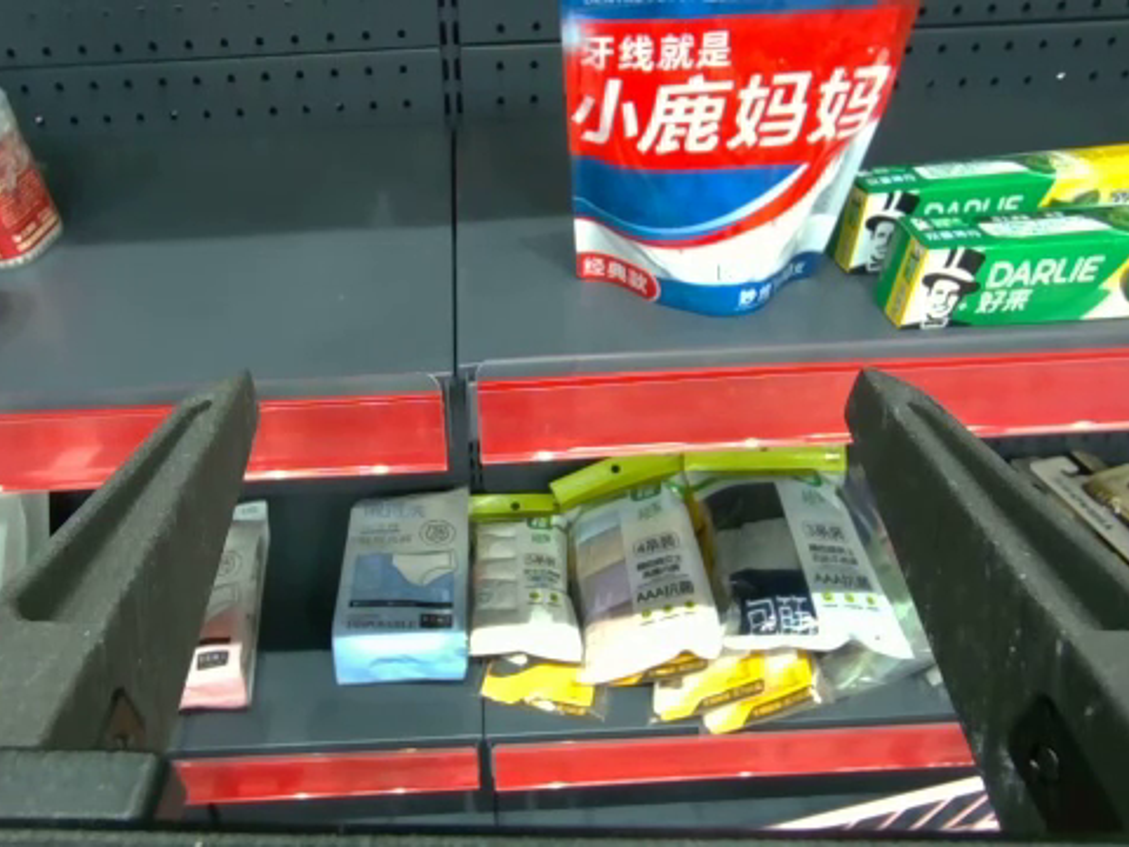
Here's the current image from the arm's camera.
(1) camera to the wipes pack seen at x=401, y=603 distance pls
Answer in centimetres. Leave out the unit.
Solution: 71.5
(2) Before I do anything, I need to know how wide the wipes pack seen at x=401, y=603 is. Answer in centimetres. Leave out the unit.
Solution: 11.5
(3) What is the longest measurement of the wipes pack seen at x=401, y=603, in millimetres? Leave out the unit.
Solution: 180
